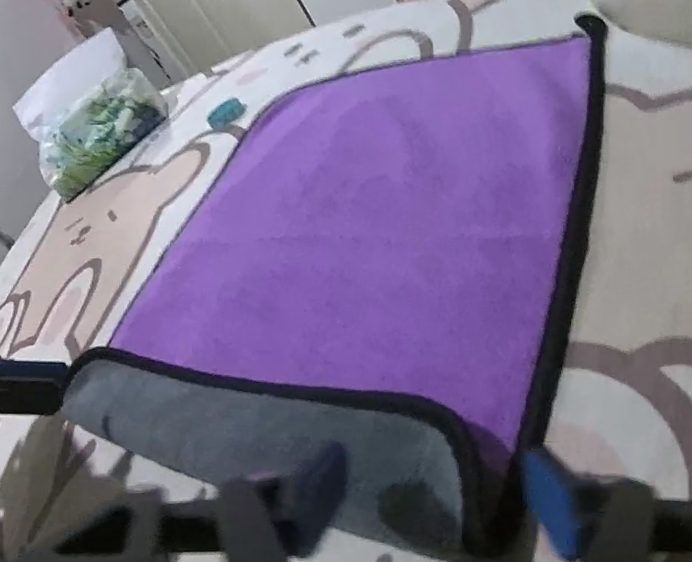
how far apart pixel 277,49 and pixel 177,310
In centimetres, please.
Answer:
40.3 centimetres
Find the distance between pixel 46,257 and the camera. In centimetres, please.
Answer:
57.9 centimetres
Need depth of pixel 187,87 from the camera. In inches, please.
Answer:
27.7 inches
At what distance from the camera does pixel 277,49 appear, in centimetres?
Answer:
60.8 centimetres
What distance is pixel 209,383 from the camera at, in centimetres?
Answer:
26.3 centimetres
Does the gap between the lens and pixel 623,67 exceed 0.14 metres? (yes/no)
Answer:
yes
